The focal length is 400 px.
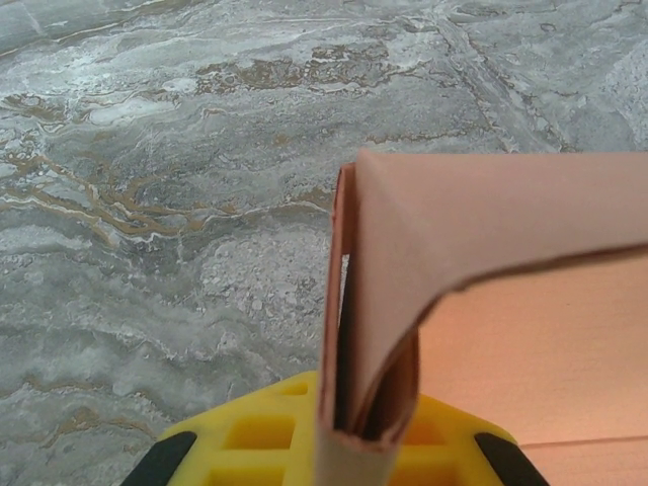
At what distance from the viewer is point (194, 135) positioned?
0.630 ft

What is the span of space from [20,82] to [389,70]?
19.8 centimetres

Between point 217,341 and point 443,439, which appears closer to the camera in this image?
point 443,439

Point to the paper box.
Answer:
[527,334]

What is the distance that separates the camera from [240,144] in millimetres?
192

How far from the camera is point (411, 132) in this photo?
0.212 m

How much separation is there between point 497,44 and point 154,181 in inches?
9.60

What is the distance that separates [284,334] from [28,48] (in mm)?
212

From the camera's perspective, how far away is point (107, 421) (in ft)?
0.402

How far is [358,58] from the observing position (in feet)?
0.798

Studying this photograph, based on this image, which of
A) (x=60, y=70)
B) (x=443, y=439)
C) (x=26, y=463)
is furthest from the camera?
(x=60, y=70)

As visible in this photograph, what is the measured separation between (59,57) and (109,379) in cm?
18.2

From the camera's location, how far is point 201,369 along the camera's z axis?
134 millimetres

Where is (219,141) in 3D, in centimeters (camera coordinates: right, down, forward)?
(-5.3, -5.0, 19.2)

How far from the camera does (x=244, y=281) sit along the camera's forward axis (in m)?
0.154

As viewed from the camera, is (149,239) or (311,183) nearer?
(149,239)

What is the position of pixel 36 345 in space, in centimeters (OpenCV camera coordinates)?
(-9.8, 3.4, 13.2)

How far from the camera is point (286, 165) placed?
0.619 feet
